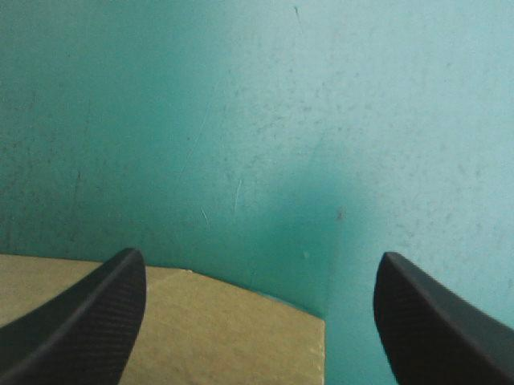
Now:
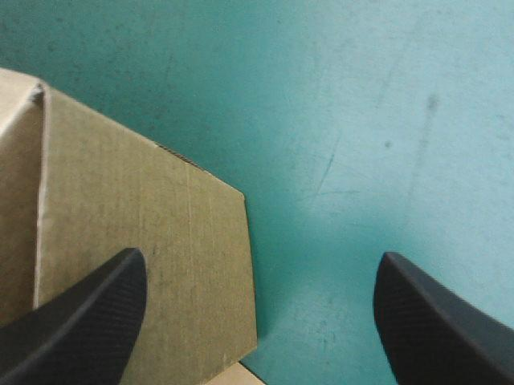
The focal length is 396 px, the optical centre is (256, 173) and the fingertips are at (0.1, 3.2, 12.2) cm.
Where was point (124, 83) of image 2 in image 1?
[30, 204]
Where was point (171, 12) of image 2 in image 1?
[72, 128]
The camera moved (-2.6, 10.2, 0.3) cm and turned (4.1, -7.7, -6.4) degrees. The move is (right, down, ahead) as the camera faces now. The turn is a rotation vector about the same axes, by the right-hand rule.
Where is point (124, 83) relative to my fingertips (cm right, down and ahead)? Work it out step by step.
In image 1: (30, 204)
Lens distortion: small
Corrected for the turn = (30, 204) rotated by (-4.1, 7.7, 6.4) degrees = (91, 209)
Disparity in y = 209 − 83 = 126 px
Pixels from centre = 209 − 173 = 36 px
Depth = (focal length × move down − pixels from centre × move ahead) / disparity = (396 × 10.2 − 36 × 0.3) / 126 = (4039.2 − 10.8) / 126 = 4028.4 / 126 = 32.0 cm
Right of the camera = (x − centre x) × depth / focal length = (124 − 256) × 32.0 / 396 = -10.7 cm
Down from the camera = (y − centre y) × depth / focal length = (83 − 173) × 32.0 / 396 = -7.3 cm
Offset = (right, down, depth) − fingertips = (-10.7, -7.3, 32.0) − (0.1, 3.2, 12.2) = (-10.8, -10.5, 19.8) cm
Between the fingers? no
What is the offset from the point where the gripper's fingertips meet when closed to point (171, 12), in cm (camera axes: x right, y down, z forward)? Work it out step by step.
In image 1: (72, 128)
Lens distortion: small
Corrected for the turn = (72, 128) rotated by (-4.1, 7.7, 6.4) degrees = (138, 142)
Disparity in y = 142 − 12 = 130 px
Pixels from centre = 142 − 173 = -31 px
Depth = (focal length × move down − pixels from centre × move ahead) / disparity = (396 × 10.2 − (-31) × 0.3) / 130 = (4039.2 − (-9.3)) / 130 = 4048.5 / 130 = 31.1 cm
Right of the camera = (x − centre x) × depth / focal length = (171 − 256) × 31.1 / 396 = -6.7 cm
Down from the camera = (y − centre y) × depth / focal length = (12 − 173) × 31.1 / 396 = -12.6 cm
Offset = (right, down, depth) − fingertips = (-6.7, -12.6, 31.1) − (0.1, 3.2, 12.2) = (-6.8, -15.8, 18.9) cm
Between the fingers? no
